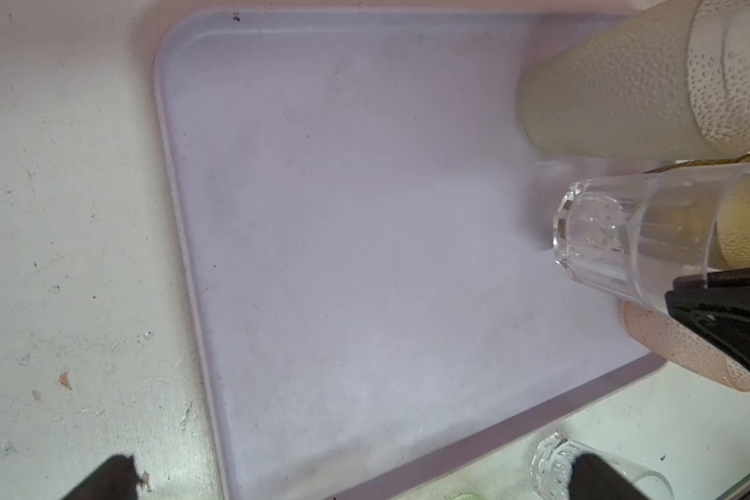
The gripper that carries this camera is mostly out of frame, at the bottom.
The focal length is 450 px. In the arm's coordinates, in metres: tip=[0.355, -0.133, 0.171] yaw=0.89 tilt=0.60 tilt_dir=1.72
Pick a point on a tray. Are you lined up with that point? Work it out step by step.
Tray: pixel (399, 335)
Where the gripper would land if it went straight down: (227, 323)
Offset right in the image ≈ 0.106 m
Offset up in the image ≈ -0.017 m
Image right, in the arm's axes = (cos(yaw), sin(yaw)) = (cos(0.89), sin(0.89)) = (0.629, 0.777)
Image up, in the arm's axes = (-sin(yaw), cos(yaw)) = (-0.777, 0.629)
Move = offset right × image right + offset up × image up = 0.106 × (0.629, 0.777) + (-0.017) × (-0.777, 0.629) = (0.080, 0.072) m
Goal = tip + move = (0.355, -0.133) + (0.080, 0.072) = (0.435, -0.061) m
Distance to move = √(0.080² + 0.072²) = 0.108 m
Lined up (within 0.02 m)? 0.108 ≥ 0.02, so no
